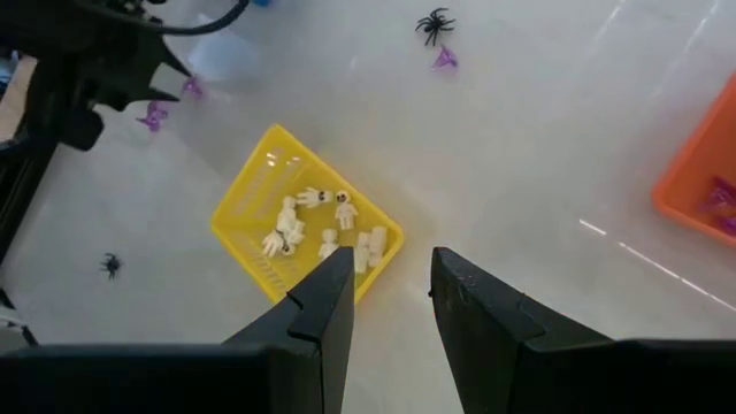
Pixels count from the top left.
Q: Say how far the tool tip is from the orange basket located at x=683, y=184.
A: ~22.4 cm
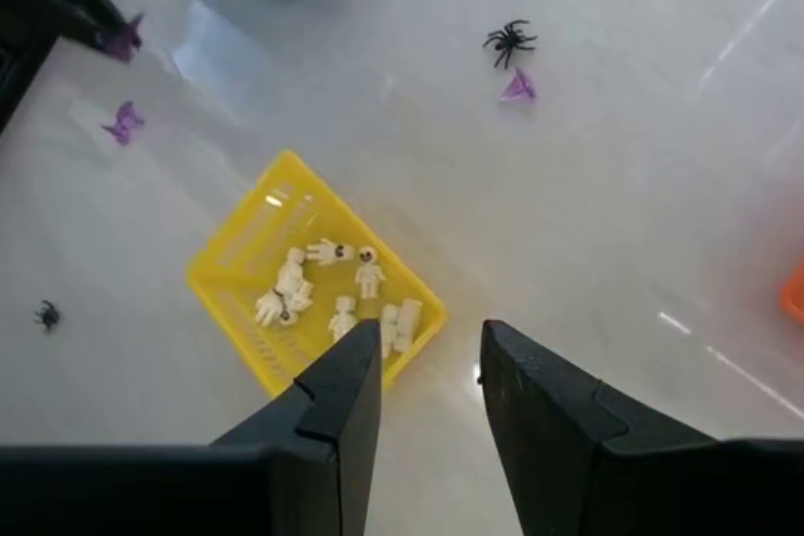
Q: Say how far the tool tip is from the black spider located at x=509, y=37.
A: ~28.0 cm
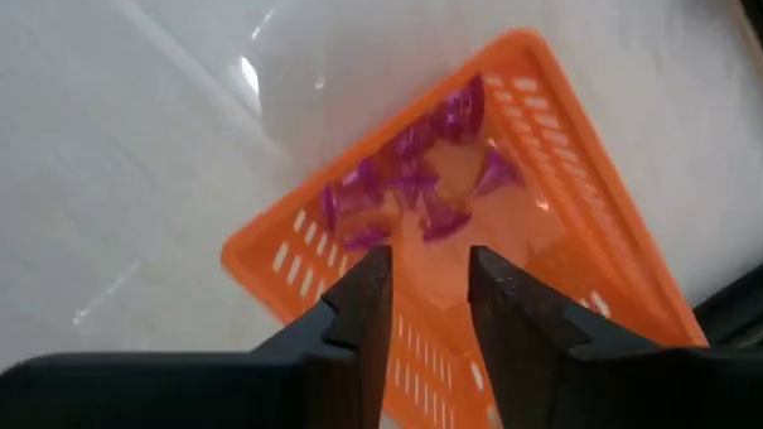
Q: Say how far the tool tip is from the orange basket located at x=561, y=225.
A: ~10.0 cm
